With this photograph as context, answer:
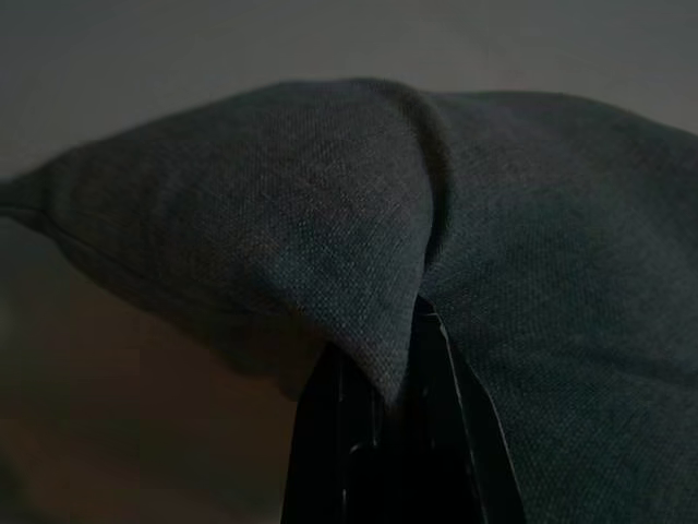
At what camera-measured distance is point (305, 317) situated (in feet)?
0.262

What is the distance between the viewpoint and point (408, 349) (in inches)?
3.08

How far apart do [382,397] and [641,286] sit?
89mm

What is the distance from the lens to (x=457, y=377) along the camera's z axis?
0.076m

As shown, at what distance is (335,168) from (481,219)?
1.60 inches

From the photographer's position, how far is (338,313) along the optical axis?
0.252ft

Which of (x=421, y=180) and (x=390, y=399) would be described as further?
(x=421, y=180)

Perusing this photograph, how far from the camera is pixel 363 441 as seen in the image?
0.067m

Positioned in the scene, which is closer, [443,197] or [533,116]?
[443,197]

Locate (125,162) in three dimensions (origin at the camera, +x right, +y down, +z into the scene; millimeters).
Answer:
(-73, -32, 143)

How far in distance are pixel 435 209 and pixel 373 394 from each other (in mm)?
52

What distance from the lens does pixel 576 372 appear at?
10.7 cm

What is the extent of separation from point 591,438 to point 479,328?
0.108ft

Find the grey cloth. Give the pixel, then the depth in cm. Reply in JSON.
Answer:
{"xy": [360, 218], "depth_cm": 8.6}

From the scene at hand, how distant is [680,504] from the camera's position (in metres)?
0.095

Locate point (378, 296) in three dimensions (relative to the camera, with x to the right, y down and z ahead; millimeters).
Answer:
(5, 6, 79)

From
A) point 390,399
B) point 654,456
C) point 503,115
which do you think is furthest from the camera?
point 503,115

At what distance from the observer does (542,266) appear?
0.116 meters
